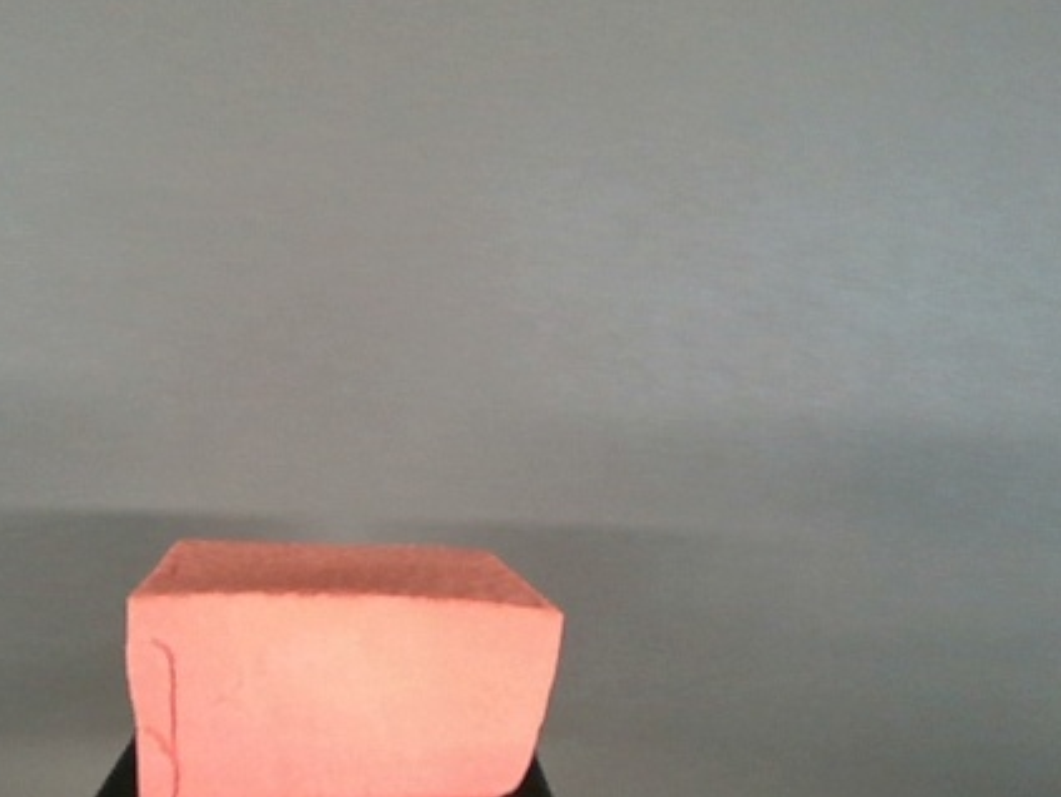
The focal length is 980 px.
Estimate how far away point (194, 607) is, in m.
0.130
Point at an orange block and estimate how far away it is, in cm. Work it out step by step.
Location: (340, 700)
Edges: (139, 790), (501, 794)
Apparent size = sqrt((501 - 139)^2 + (794 - 790)^2) = 362 px
True size: about 5.0 cm
Distance from the camera = focal length * true size / apparent size = 980 * 5.0 / 362 = 13.5 cm
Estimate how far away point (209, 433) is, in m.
0.279
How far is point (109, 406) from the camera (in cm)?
27.6
